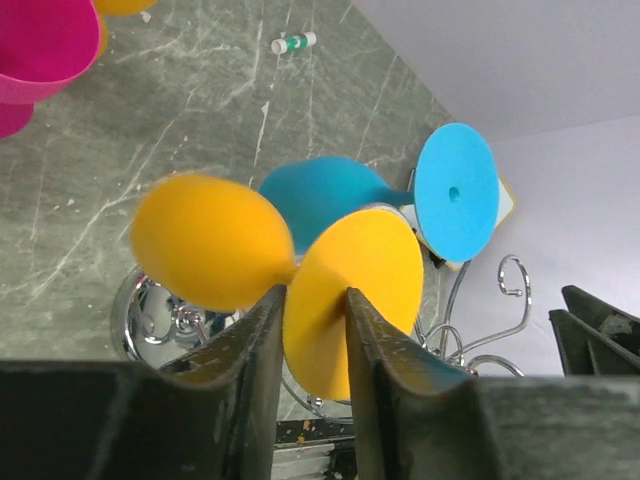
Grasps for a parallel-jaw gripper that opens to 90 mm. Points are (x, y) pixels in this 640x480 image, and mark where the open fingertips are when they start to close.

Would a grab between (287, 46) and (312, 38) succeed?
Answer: No

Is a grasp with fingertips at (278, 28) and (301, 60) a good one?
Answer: Yes

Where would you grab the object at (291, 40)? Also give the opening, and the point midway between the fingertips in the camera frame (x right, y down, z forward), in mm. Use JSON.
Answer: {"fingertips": [[287, 31], [297, 57]], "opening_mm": 38, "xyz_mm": [-39, -293, 576]}

